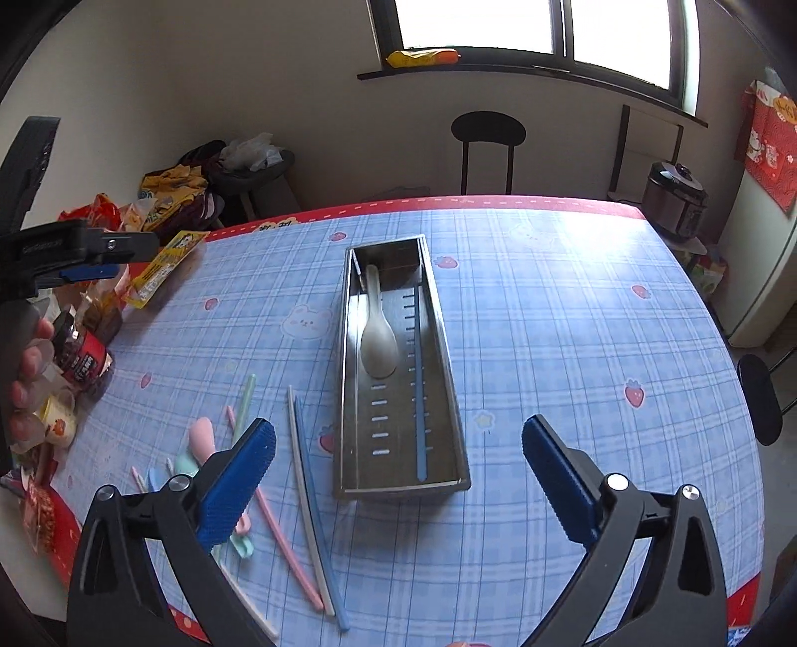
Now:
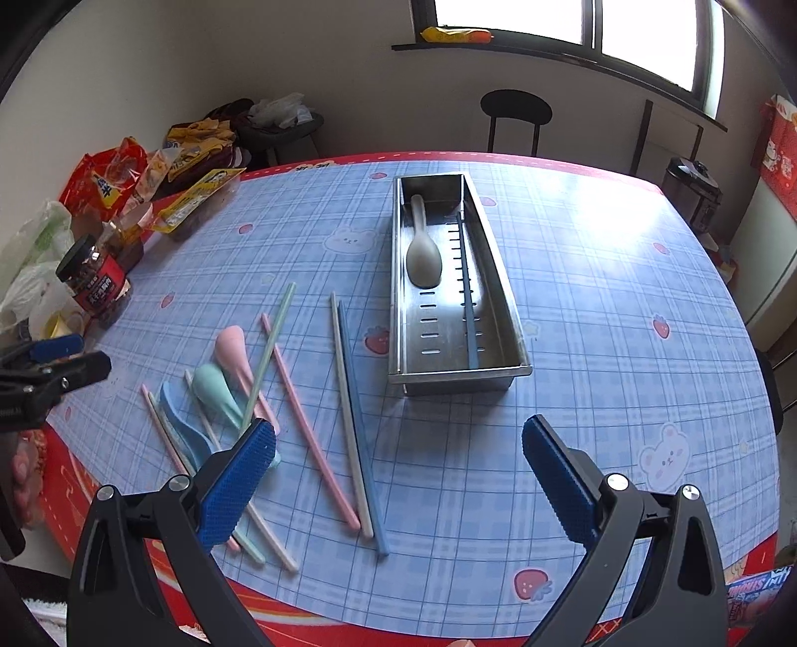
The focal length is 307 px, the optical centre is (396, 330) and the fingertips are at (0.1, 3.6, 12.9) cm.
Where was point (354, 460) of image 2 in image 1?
[314, 551]
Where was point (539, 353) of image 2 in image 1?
[491, 448]
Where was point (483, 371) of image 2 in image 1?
[425, 487]
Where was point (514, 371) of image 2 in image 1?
[454, 486]
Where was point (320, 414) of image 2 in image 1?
[284, 510]
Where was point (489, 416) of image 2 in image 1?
[436, 515]
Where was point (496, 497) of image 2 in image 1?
[442, 587]
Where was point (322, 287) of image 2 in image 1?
[280, 379]
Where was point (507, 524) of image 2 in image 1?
[453, 608]
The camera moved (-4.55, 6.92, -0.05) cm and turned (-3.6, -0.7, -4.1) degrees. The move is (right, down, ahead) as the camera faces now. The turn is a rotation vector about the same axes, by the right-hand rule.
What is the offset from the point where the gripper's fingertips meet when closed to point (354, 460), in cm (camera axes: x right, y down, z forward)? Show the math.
Same point in image 1: (314, 551)
Lens distortion: too large to triangulate
Depth by eye ≈ 20.3 cm
Right of the camera ≈ -3.0 cm
Down from the camera ≈ 9.2 cm
From the fingertips = (right, down, depth) - fingertips = (-3.0, 9.2, 20.3) - (0.1, 3.6, 12.9) = (-3.1, 5.6, 7.4) cm
Would closing now pinch that exact spot? no
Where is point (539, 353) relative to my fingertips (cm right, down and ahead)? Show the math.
Same point in image 1: (491, 448)
Lens distortion: too large to triangulate
Depth by eye ≈ 24.2 cm
Right of the camera ≈ 12.2 cm
Down from the camera ≈ 1.9 cm
From the fingertips = (right, down, depth) - fingertips = (12.2, 1.9, 24.2) - (0.1, 3.6, 12.9) = (12.1, -1.7, 11.3) cm
Would closing now pinch that exact spot? no
